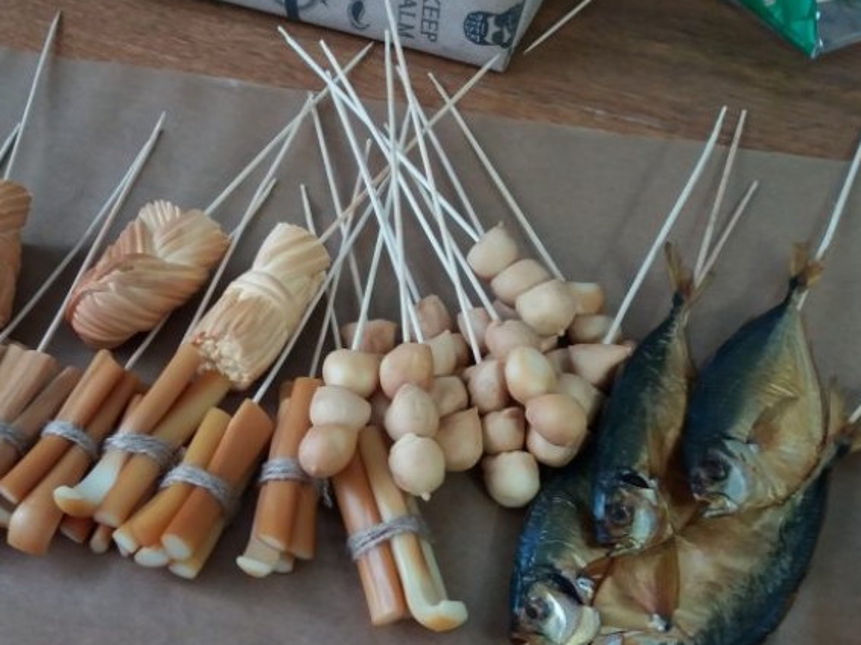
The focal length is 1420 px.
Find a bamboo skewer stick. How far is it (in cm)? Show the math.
Position in the image: (667, 228)
Edge pixels: (606, 341), (724, 107)
Size in pixels = sqrt((724 - 606)**2 + (341 - 107)**2) = 262 px
Actual size ~ 14.5 cm
Depth = focal length * actual size / size in pixels = 1420 * 14.5 / 262 = 78.6 cm
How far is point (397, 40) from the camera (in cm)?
85.5
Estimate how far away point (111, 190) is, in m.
0.835
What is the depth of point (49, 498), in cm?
66.5
